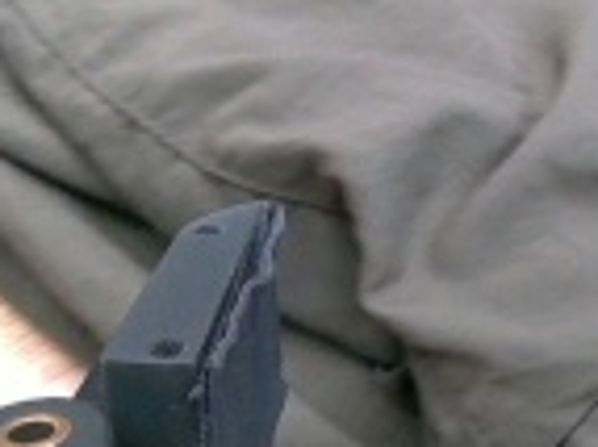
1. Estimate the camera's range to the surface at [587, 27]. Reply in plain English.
In this image, the depth of the surface at [587, 27] is roughly 16.2 cm.
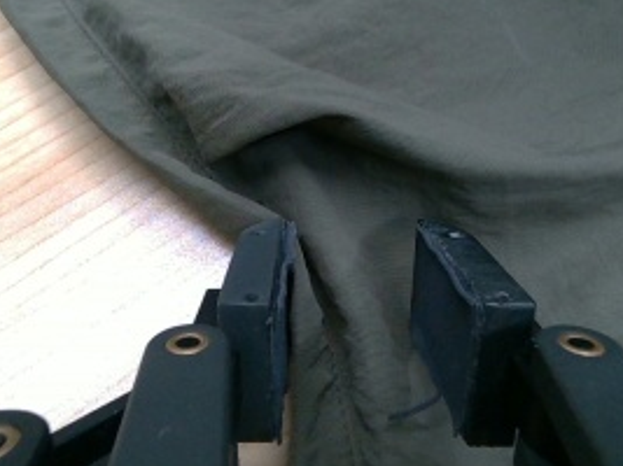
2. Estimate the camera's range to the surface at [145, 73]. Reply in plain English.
In this image, the depth of the surface at [145, 73] is roughly 11.7 cm.
